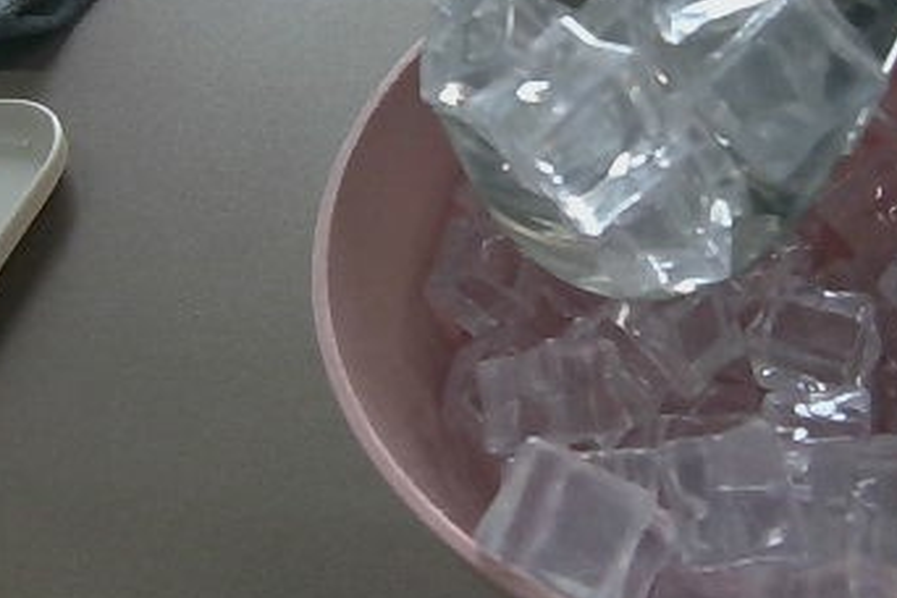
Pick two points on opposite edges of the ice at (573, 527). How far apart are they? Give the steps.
Physical size ≈ 3.0 cm
Edges: (500, 491), (657, 570)
Size in the image = √((657 − 500)² + (570 − 491)²) = 176 px
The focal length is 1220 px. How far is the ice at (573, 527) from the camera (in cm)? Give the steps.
Depth = focal length × physical size ÷ size in the image = 1220 × 3.0 ÷ 176 = 20.8 cm
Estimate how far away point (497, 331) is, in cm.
27.4
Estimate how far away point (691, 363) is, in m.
0.268
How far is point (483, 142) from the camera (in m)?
0.195
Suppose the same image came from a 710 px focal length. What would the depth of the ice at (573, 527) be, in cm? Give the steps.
Depth = focal length × physical size ÷ size in the image = 710 × 3.0 ÷ 176 = 12.1 cm
